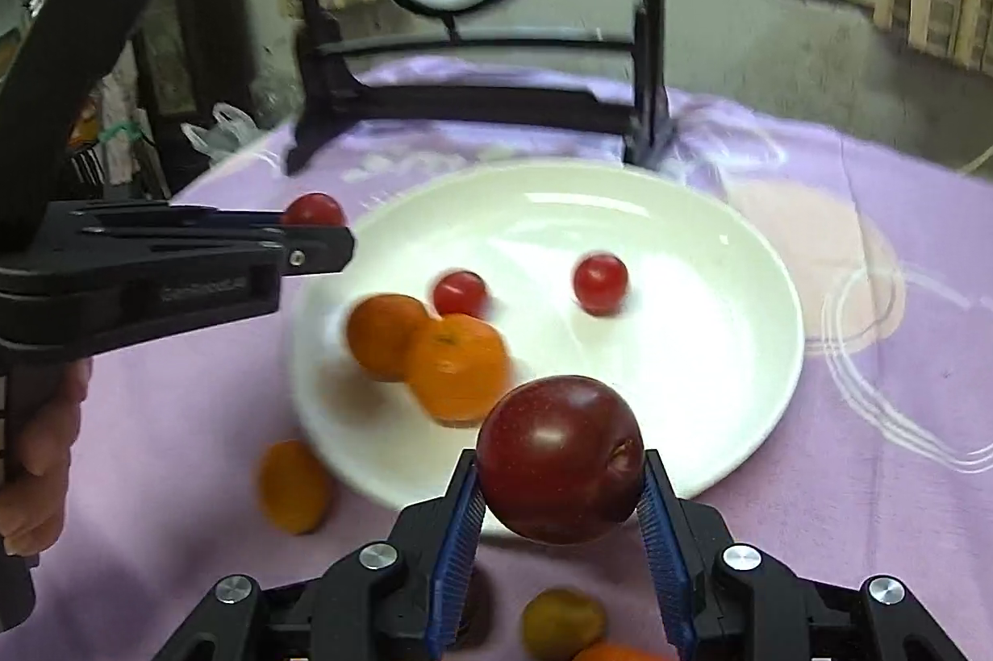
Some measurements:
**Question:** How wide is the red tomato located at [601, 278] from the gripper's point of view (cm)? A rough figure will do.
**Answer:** It measures about 3cm.

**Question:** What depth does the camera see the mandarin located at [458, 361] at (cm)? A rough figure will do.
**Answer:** Around 20cm.

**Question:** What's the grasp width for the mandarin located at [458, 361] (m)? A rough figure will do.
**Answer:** I'd estimate 0.04m.

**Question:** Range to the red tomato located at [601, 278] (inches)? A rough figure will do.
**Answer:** Approximately 10in.

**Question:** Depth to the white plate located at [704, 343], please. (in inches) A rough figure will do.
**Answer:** Somewhere near 9in.

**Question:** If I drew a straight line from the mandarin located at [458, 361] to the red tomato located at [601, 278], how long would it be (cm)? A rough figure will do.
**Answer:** ~9cm

